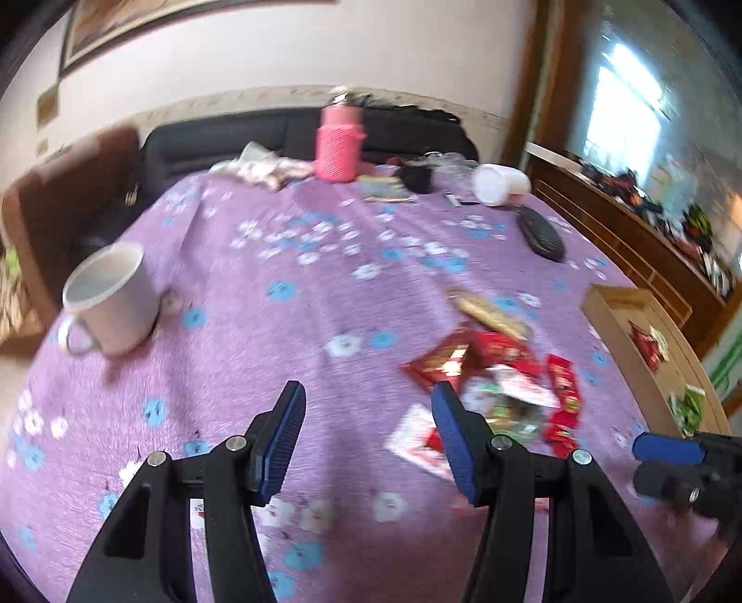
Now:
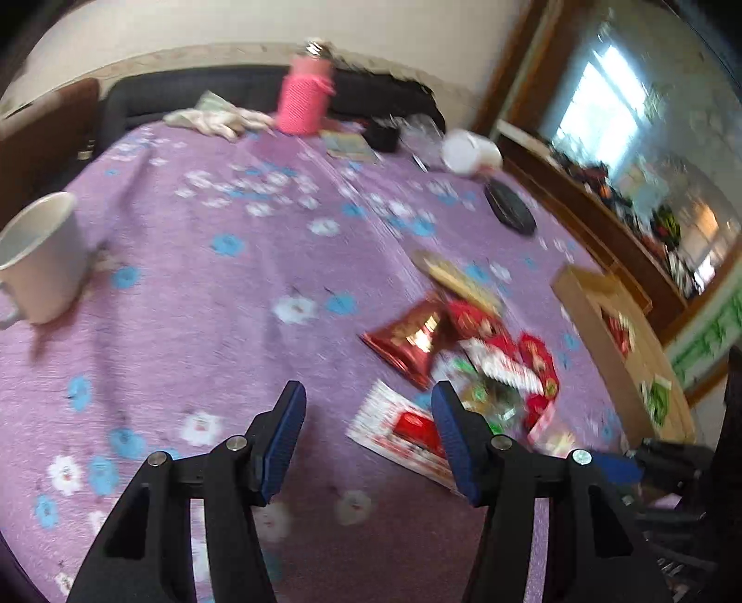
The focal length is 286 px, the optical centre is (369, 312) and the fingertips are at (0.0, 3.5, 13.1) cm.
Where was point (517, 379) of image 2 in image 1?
[539, 397]
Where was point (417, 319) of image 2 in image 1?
[448, 349]
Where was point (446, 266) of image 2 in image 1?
[476, 299]
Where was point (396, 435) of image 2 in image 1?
[428, 447]
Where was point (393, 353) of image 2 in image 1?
[429, 380]
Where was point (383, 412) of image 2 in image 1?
[417, 428]
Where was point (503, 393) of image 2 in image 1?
[526, 410]
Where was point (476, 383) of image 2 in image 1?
[500, 403]
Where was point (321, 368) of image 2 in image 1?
[367, 394]
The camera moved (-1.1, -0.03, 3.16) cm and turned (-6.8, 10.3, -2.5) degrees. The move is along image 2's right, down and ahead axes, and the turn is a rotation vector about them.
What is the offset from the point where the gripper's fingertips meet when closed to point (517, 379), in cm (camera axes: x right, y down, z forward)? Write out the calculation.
Match in image 1: (539, 397)
Lens distortion: too large to triangulate
Depth ≈ 14.1 cm
Right of the camera ≈ 8.3 cm
Down from the camera ≈ 3.8 cm
Offset = (right, down, depth) - fingertips = (8.3, 3.8, 14.1) - (0.0, 3.5, 13.1) = (8.3, 0.3, 1.0) cm
Between the fingers? no
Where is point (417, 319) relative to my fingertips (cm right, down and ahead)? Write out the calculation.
Match in image 1: (448, 349)
Lens distortion: too large to triangulate
Depth ≈ 17.8 cm
Right of the camera = (x - centre x) × depth / focal length = (417 - 369) × 17.8 / 286 = 3.0 cm
Down from the camera = (y - centre y) × depth / focal length = (319 - 312) × 17.8 / 286 = 0.4 cm
Offset = (right, down, depth) - fingertips = (3.0, 0.4, 17.8) - (0.0, 3.5, 13.1) = (3.0, -3.1, 4.7) cm
Between the fingers? no
